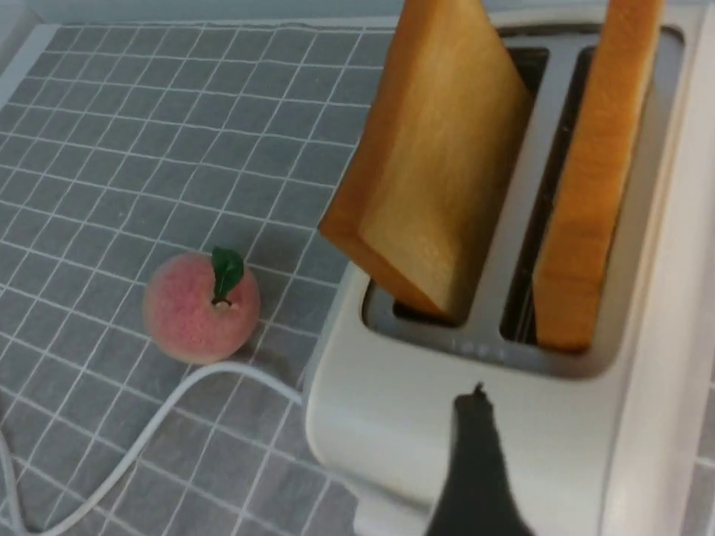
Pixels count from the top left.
measured distance the slices at (x=444, y=172) to pixel (x=448, y=368):
74 millimeters.
pixel (x=47, y=79) distance from viewpoint:
809 millimeters.
estimated depth of the slices at (x=444, y=172):
248 millimeters.
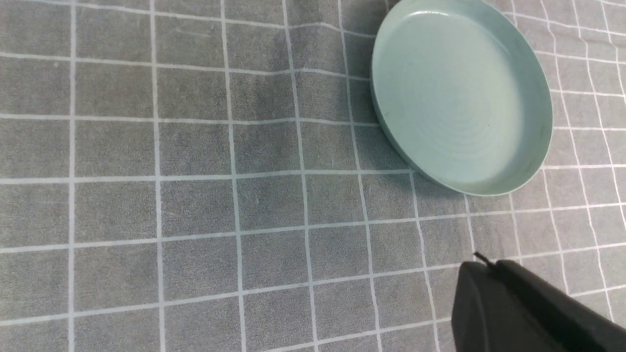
measured distance the plate at (x=462, y=93) to pixel (x=13, y=105):
334 millimeters.
pixel (x=532, y=331) distance from viewpoint:
85 millimeters.
estimated depth of the plate at (x=462, y=93):
392 millimeters.
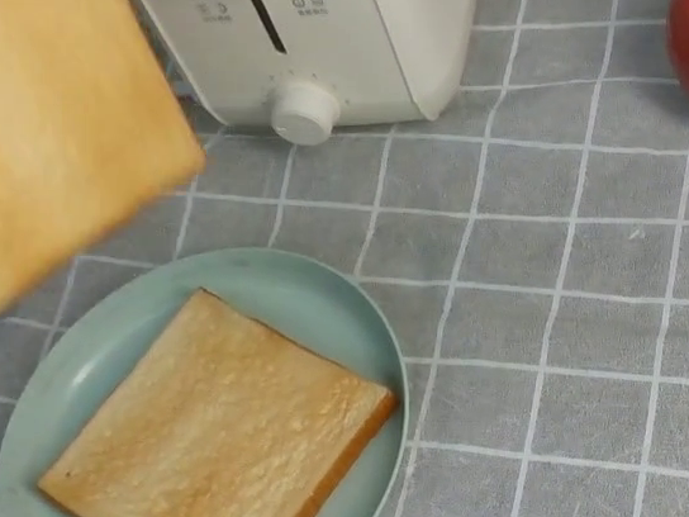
measured distance pixel (x=294, y=75) to pixel (x=228, y=209):
84 millimeters.
pixel (x=228, y=209) distance from viewpoint:
579 millimeters.
estimated depth of pixel (x=300, y=499):
461 millimeters.
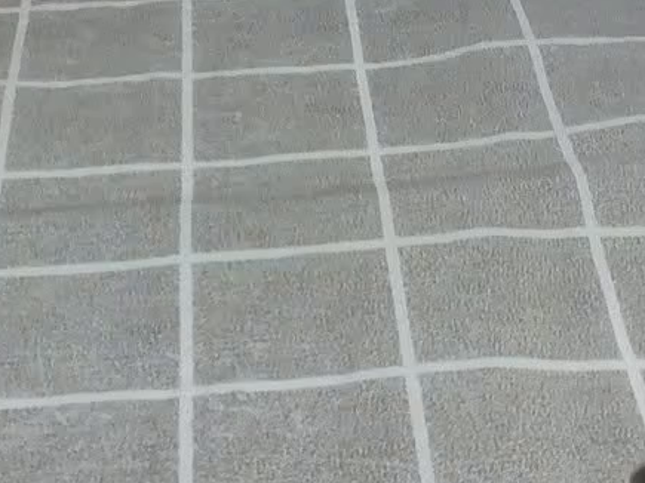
measured distance pixel (x=613, y=100) to pixel (x=301, y=231):
95 millimeters.
pixel (x=137, y=393) distance from viewpoint:
284 millimeters.
estimated depth of pixel (x=92, y=83):
367 millimeters.
